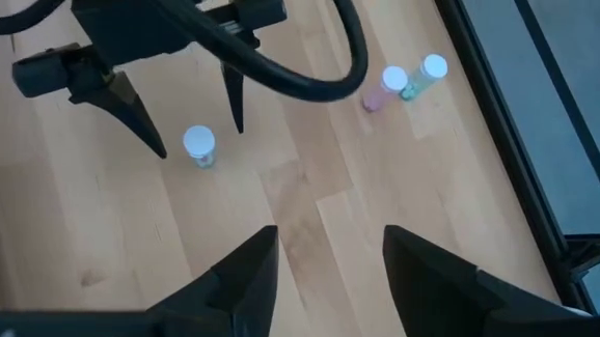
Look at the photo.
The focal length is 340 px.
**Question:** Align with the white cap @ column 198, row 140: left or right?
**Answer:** Left

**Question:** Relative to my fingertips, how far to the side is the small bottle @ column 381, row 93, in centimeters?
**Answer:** Right: 7.8 centimeters

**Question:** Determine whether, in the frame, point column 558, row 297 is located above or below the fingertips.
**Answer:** Below

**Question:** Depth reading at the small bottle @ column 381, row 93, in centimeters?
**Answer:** 34.6 centimeters

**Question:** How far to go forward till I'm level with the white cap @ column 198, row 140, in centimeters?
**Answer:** 18.5 centimeters

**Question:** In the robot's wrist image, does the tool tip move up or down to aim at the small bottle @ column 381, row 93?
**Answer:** Up

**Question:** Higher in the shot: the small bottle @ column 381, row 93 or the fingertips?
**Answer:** The small bottle @ column 381, row 93

